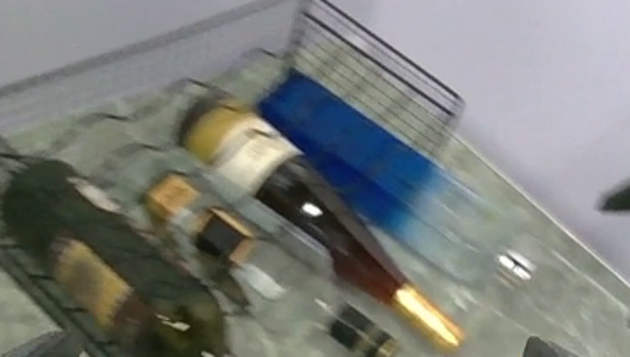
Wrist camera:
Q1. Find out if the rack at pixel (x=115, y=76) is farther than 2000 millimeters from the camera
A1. no

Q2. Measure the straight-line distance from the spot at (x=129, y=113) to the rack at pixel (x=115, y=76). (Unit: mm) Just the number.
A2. 41

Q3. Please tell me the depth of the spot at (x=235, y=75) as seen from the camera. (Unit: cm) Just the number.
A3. 87.8

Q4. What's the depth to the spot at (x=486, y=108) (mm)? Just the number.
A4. 943

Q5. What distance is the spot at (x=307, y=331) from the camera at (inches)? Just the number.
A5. 25.5

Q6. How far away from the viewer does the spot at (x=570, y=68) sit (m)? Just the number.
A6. 0.848

